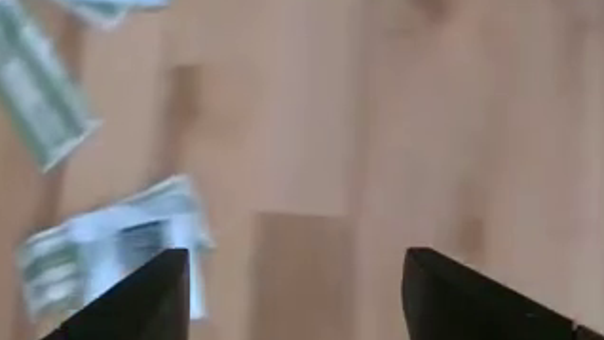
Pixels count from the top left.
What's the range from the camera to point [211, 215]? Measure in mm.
251
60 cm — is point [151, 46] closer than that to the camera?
yes
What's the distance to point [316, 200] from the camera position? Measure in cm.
24.8
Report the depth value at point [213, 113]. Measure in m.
0.261
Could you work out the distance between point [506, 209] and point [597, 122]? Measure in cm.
4.8
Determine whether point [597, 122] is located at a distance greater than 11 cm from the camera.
yes
